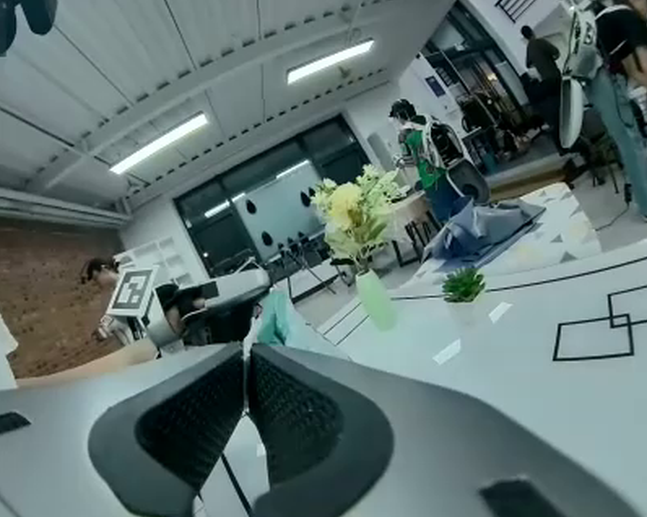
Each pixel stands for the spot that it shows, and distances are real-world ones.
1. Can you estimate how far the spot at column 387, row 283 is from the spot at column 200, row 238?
284.9 cm
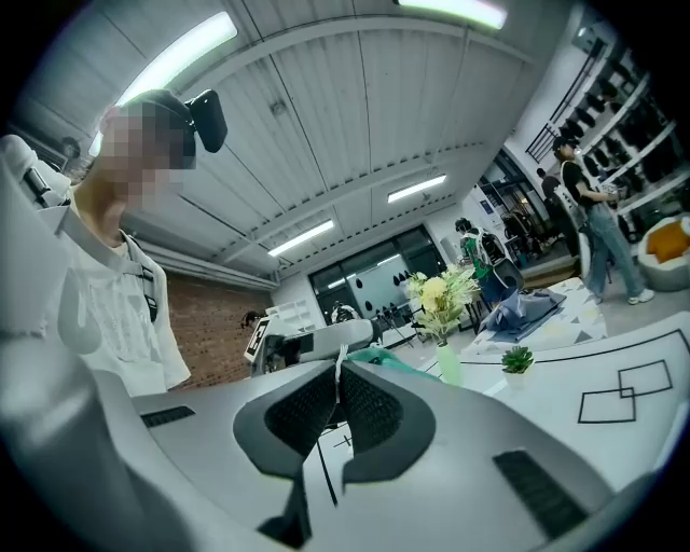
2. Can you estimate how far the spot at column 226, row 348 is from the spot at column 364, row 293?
306.7 cm
